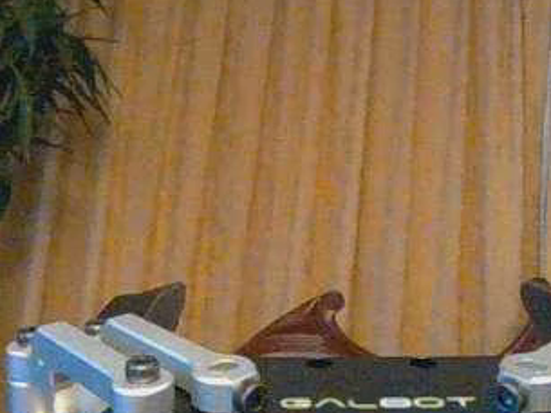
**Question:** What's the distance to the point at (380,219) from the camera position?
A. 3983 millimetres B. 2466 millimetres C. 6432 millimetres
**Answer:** B

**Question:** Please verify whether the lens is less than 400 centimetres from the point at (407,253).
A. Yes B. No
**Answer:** A

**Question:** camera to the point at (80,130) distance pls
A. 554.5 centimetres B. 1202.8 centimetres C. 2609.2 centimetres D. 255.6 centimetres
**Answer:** D

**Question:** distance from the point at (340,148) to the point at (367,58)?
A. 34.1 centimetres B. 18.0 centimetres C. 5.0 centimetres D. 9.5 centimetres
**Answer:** A

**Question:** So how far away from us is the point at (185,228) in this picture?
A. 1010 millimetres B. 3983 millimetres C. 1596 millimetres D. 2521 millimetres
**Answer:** D

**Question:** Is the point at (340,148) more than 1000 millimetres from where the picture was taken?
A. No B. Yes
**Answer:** B

